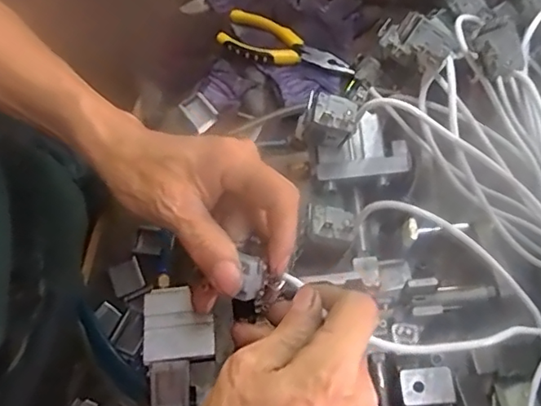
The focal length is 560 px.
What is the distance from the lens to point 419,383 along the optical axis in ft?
1.17

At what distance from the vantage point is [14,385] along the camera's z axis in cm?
38.5

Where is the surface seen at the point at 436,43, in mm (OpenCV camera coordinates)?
(113, -109, 375)

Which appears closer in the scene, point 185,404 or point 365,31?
point 185,404

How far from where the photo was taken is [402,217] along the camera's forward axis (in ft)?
1.45

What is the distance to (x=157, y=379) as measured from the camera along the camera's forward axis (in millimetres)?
396

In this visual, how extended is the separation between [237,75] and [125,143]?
0.25 meters

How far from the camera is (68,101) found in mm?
350

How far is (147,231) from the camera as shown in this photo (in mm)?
512

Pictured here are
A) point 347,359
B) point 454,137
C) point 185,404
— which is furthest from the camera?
point 185,404

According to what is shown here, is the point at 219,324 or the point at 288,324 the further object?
the point at 219,324

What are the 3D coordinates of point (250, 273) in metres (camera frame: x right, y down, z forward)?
(-0.011, 0.039, 0.314)

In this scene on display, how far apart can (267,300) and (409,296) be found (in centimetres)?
12.8

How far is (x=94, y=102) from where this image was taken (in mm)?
350

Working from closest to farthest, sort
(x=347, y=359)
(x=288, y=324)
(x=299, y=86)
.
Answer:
(x=347, y=359) < (x=288, y=324) < (x=299, y=86)

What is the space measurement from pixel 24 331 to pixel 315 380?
0.742 ft

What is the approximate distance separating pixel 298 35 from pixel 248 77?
67mm

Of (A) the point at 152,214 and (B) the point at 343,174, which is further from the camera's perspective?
(B) the point at 343,174

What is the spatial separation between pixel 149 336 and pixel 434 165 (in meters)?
0.26

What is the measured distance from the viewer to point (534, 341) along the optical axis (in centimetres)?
43.7

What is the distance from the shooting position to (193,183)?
0.32 metres

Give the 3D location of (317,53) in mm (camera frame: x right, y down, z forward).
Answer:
(47, -149, 556)

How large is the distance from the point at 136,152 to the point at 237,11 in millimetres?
296
